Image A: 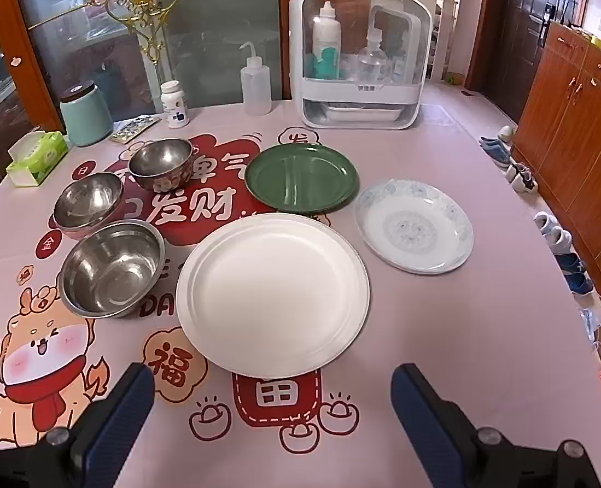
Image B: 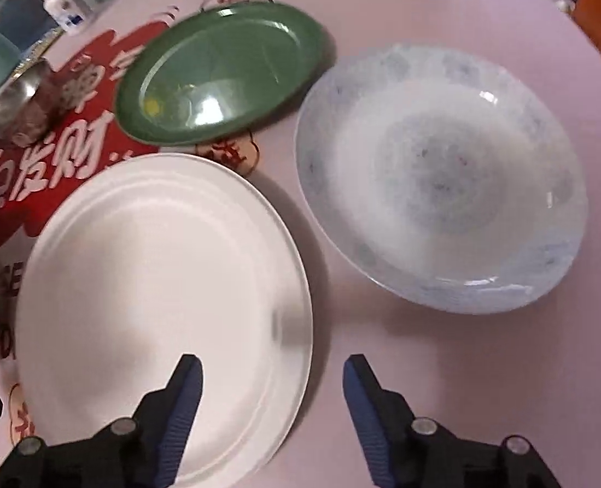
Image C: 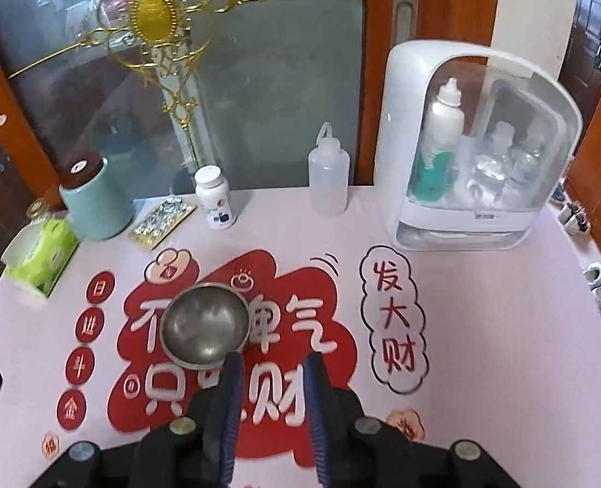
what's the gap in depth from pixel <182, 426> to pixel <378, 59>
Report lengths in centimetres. From the camera, pixel <378, 59> is more distant than pixel <182, 426> by 35.9 cm.
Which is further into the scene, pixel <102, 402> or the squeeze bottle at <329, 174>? For pixel <102, 402> versus the squeeze bottle at <329, 174>, the deeper object is the squeeze bottle at <329, 174>.
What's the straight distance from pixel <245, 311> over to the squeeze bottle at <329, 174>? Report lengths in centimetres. The real-world distance between pixel <245, 311> and the squeeze bottle at <329, 174> is approximately 23.2 cm.
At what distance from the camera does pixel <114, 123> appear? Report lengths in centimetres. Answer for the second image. The distance between the camera and pixel <114, 123> comes out to 24.9 cm.
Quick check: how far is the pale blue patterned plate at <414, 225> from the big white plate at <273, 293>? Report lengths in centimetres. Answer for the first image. The estimated distance from the big white plate at <273, 293> to the pale blue patterned plate at <414, 225> is 23.1 cm.
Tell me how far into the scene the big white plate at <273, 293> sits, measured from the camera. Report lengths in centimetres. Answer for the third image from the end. The big white plate at <273, 293> has a depth from the camera of 40.1 cm.
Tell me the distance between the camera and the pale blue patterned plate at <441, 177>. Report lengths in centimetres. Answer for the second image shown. Relative to the camera, the pale blue patterned plate at <441, 177> sits at a depth of 18.2 cm.
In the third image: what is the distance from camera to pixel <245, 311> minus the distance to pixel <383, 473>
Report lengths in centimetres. The extra depth of pixel <245, 311> over pixel <383, 473> is 32.0 cm.
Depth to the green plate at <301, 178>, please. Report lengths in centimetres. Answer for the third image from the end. The scene depth at the green plate at <301, 178> is 53.6 cm.
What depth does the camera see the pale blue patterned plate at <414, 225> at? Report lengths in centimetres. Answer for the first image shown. The camera sees the pale blue patterned plate at <414, 225> at a depth of 47.3 cm.
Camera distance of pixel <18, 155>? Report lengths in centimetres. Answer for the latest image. The distance between the camera and pixel <18, 155> comes out to 47.6 cm.
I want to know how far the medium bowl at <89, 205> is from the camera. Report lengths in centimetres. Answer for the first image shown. The medium bowl at <89, 205> lies at roughly 44.6 cm from the camera.
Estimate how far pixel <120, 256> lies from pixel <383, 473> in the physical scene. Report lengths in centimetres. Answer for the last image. In the real scene, pixel <383, 473> and pixel <120, 256> are separated by 55.3 cm, point to point.
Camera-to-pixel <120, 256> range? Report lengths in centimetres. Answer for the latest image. Measured from the camera, pixel <120, 256> is 50.7 cm away.
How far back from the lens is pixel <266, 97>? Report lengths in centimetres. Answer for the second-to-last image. Pixel <266, 97> appears at a camera distance of 21.7 cm.
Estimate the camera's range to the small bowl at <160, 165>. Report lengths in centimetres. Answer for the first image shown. The small bowl at <160, 165> is at a depth of 52.1 cm.
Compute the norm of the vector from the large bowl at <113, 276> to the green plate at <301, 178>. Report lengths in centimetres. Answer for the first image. As the crow flies, the large bowl at <113, 276> to the green plate at <301, 178> is 32.5 cm.
